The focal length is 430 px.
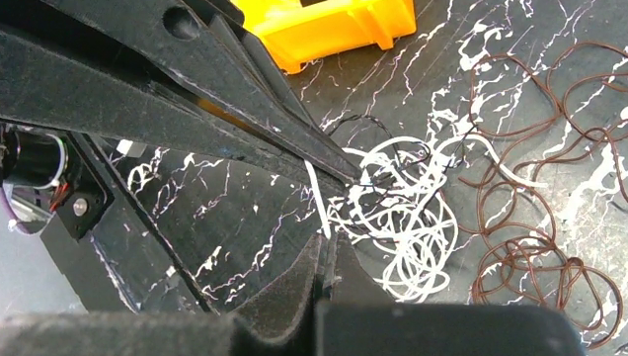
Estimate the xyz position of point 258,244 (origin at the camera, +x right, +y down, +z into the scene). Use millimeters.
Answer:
(-50, 62, 398)

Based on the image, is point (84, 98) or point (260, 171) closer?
point (84, 98)

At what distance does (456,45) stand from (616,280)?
21.0cm

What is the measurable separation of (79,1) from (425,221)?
0.909 ft

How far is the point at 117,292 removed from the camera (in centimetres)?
46.7

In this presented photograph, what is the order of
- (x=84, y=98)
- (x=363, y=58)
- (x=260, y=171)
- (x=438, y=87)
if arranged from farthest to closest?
(x=260, y=171) → (x=363, y=58) → (x=438, y=87) → (x=84, y=98)

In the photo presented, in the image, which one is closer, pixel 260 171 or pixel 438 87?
pixel 438 87

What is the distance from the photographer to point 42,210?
53.9 centimetres

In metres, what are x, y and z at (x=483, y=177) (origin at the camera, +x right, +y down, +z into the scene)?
(0.130, 0.000, 0.317)

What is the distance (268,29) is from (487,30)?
0.172 metres

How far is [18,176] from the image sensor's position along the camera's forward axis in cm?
48.5

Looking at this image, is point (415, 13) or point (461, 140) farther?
point (415, 13)

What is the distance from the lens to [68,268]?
50.6 centimetres

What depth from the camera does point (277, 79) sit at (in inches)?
7.03

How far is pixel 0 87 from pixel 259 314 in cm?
8.5

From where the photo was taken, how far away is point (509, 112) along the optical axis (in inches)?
12.43

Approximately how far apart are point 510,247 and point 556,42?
158mm

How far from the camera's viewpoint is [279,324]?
0.230 ft

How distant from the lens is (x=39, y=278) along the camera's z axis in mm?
527

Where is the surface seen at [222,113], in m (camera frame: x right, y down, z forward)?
(-0.029, -0.021, 0.143)

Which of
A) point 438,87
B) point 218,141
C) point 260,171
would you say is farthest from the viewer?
point 260,171

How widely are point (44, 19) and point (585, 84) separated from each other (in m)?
0.321

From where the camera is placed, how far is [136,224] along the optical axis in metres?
0.473
